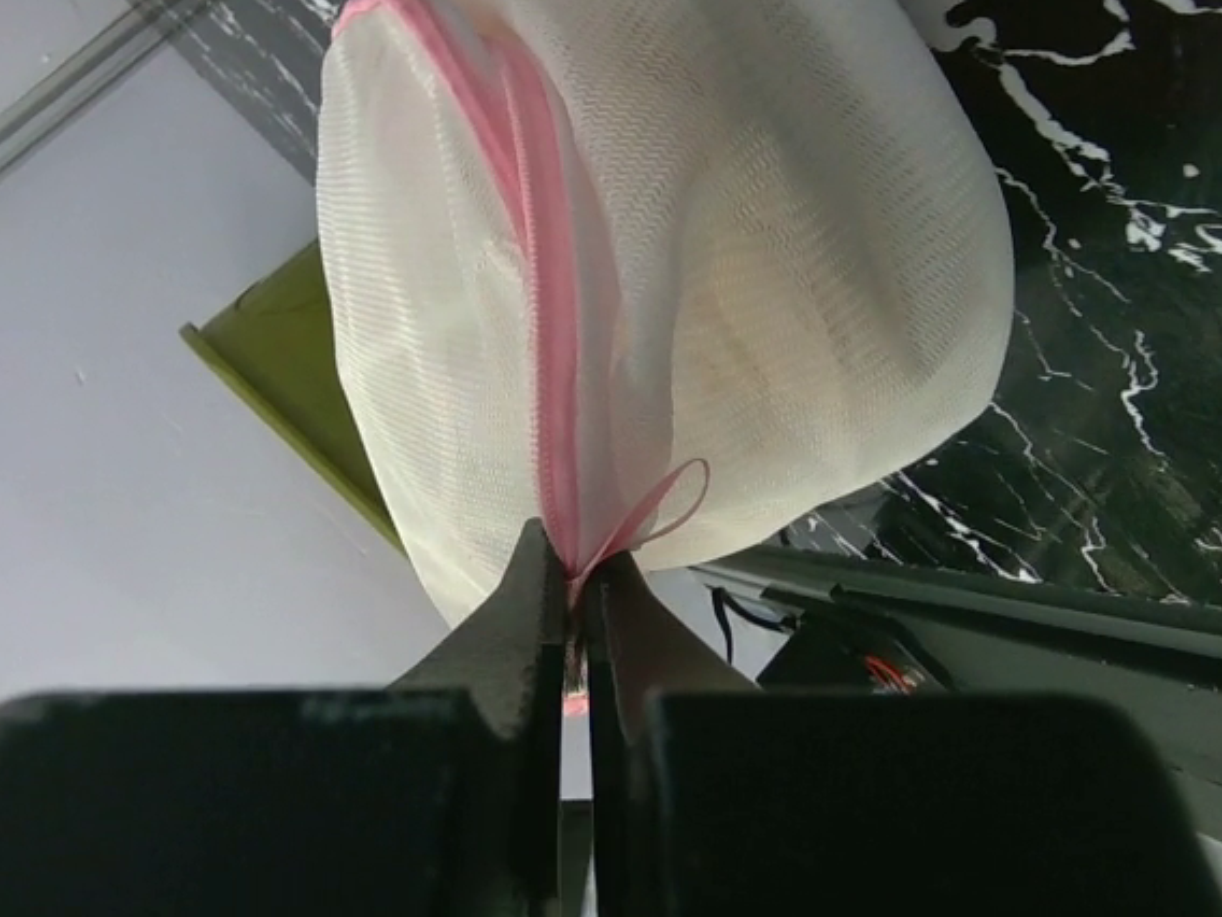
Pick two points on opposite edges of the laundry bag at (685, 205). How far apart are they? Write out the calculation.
True size ≈ 12.3 cm
Edge pixels: (335, 337), (956, 105)
Size in the image = √((956 − 335)² + (337 − 105)²) = 663 px
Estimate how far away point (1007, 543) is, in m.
0.30
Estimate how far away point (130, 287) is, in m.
0.79
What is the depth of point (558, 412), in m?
0.12
